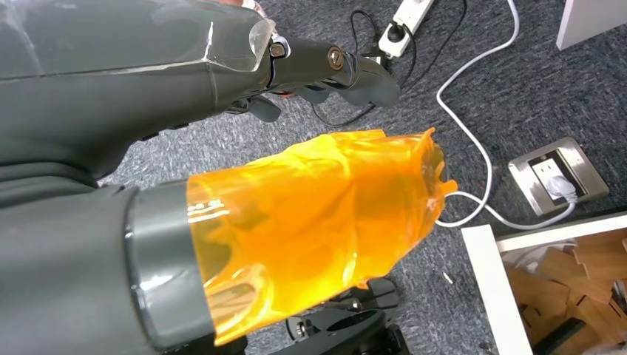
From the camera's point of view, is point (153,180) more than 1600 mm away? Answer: no
